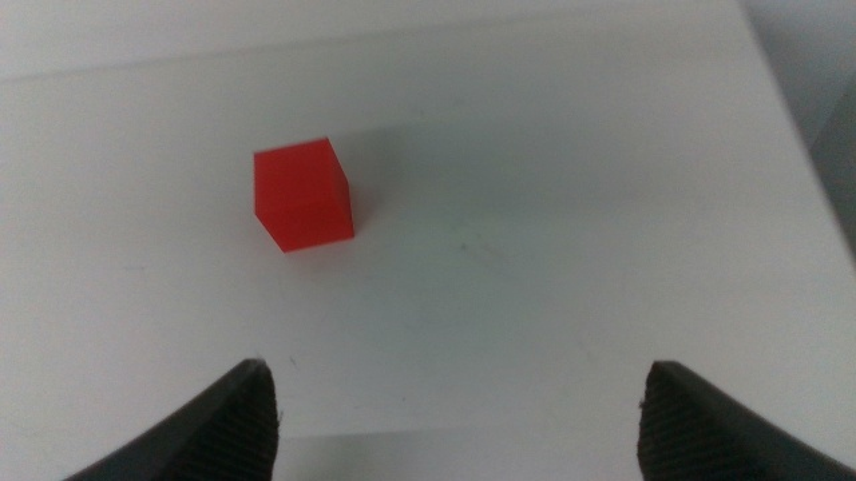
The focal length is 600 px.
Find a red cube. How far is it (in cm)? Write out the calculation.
Position in the image: (302, 195)
Edges: (290, 146), (312, 248)
Apparent size = sqrt((312 - 290)^2 + (248 - 146)^2) = 104 px
Actual size: about 6.9 cm
Distance from the camera = focal length * actual size / apparent size = 600 * 6.9 / 104 = 39.8 cm
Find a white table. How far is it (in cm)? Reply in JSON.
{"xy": [562, 241], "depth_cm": 38.8}
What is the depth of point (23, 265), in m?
0.429
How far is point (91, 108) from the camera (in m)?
0.493
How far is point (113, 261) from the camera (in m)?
0.421
